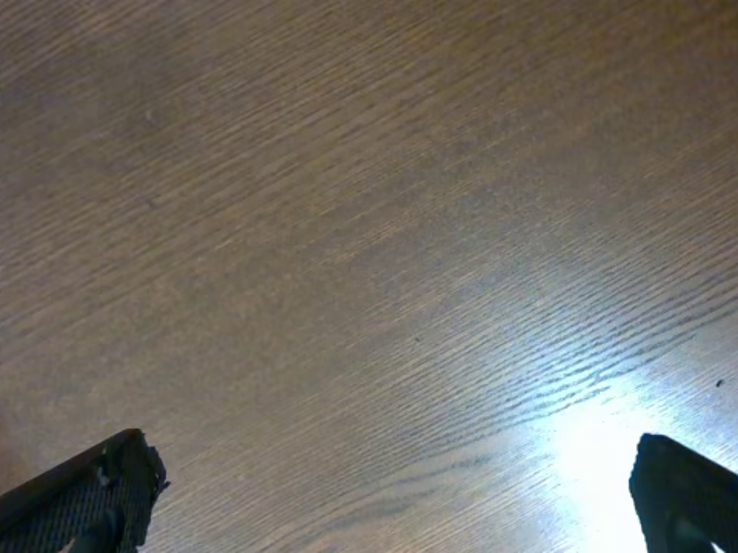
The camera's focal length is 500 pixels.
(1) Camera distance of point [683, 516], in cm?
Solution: 7.7 centimetres.
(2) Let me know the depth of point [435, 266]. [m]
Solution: 0.251 metres.
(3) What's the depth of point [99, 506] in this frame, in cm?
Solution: 8.0 centimetres.
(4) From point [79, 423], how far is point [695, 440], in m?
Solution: 0.332 metres.
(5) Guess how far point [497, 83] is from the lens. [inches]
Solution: 9.5 inches.
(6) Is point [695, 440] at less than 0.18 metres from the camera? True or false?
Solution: False.
